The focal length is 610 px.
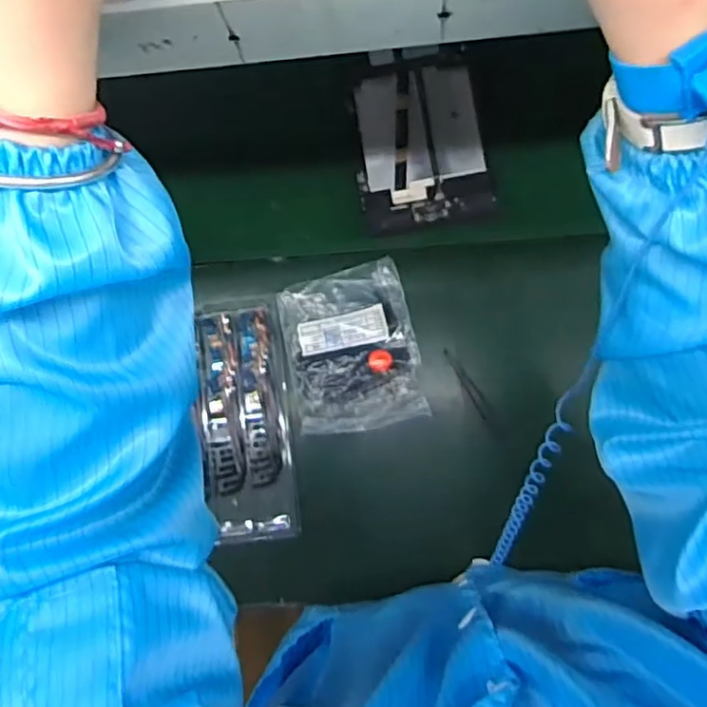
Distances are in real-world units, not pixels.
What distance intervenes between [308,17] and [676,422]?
26.6cm

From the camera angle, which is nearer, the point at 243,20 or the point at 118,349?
the point at 118,349

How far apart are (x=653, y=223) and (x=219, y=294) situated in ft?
1.851

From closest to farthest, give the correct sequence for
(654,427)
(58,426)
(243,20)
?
1. (58,426)
2. (243,20)
3. (654,427)

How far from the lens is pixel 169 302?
275 millimetres

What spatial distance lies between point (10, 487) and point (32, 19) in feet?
0.593

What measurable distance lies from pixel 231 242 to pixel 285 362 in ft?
0.538

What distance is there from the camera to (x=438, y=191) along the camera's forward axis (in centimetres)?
68.9

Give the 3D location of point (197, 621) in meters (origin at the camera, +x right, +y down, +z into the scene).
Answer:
(-0.069, 0.118, 0.271)

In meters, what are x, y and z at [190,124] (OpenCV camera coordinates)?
(-0.186, -0.261, 0.702)

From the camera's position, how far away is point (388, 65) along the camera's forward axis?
2.367 feet

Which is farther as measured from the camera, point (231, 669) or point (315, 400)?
point (315, 400)

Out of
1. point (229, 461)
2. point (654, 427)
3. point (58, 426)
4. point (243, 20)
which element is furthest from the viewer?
point (229, 461)

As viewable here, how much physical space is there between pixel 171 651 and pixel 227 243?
0.551m

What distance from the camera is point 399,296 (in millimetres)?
688

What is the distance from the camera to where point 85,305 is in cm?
23.3

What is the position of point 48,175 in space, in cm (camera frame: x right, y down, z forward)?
(-9.7, -5.7, 19.7)

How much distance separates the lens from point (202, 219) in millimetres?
726

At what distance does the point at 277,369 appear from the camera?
69.7 centimetres

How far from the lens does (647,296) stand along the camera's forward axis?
0.884ft

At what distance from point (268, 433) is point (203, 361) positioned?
11.3 cm

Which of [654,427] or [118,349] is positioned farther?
[654,427]

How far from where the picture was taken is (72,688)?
22.7 cm
